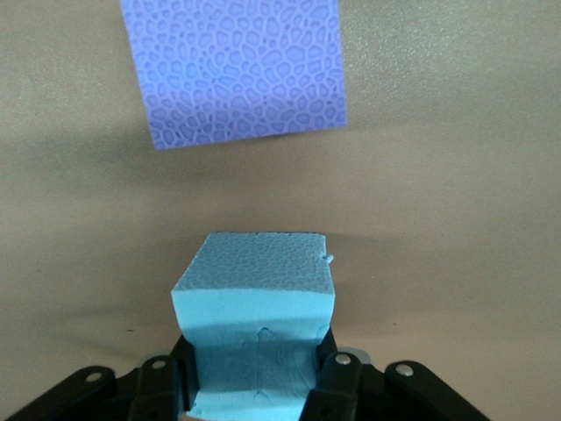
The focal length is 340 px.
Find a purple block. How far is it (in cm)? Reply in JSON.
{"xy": [232, 70], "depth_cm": 13.4}
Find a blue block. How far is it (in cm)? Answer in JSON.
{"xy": [254, 294], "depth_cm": 11.6}
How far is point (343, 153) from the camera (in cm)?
16.3
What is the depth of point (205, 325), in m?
0.121
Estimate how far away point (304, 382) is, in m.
0.126
